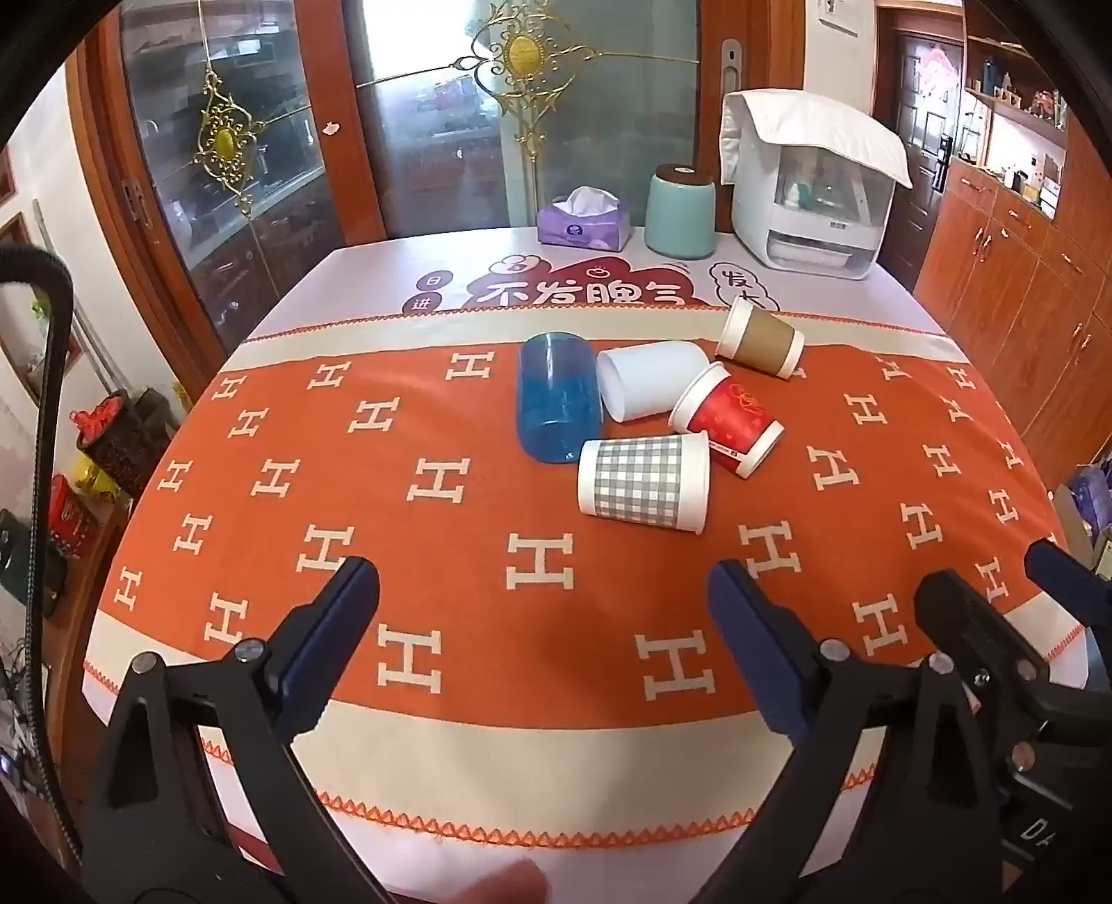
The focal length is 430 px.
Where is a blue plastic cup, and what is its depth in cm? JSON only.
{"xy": [557, 396], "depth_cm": 33.4}
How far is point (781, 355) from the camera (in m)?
0.385
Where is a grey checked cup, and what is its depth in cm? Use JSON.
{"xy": [643, 478], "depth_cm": 27.5}
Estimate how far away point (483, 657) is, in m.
0.254
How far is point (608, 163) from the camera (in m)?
0.681
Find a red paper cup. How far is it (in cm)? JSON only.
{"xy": [728, 421], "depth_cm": 31.0}
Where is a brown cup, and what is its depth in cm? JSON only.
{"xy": [762, 337], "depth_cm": 38.7}
